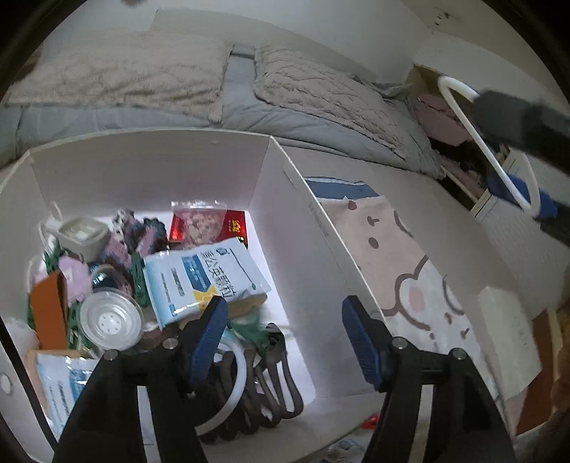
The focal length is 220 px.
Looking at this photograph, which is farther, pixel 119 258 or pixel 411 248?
pixel 411 248

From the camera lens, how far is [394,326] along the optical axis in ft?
0.837

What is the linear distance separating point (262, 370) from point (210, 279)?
0.268 ft

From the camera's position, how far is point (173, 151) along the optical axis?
0.195 metres

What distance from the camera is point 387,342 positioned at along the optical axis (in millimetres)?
75

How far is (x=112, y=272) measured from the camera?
14.5 cm

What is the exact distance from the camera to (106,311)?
121 millimetres

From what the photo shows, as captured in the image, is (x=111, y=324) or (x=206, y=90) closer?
(x=111, y=324)

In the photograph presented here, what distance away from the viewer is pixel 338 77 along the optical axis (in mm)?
653

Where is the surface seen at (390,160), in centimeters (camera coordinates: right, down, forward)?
(43.2, -33.8, 76.1)

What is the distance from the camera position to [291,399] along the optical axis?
12.6 cm

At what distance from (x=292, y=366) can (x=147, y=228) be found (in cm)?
21.3

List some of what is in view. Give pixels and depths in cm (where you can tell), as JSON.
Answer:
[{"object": "clear round lid", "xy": [109, 321]}, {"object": "glossy pouch", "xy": [203, 278], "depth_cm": 16.8}]

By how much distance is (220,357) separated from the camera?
0.126m

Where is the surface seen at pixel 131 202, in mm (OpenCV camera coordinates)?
(-182, -50, 215)

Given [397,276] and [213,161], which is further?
[397,276]

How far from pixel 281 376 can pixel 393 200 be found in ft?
1.876

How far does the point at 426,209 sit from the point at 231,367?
0.738 m
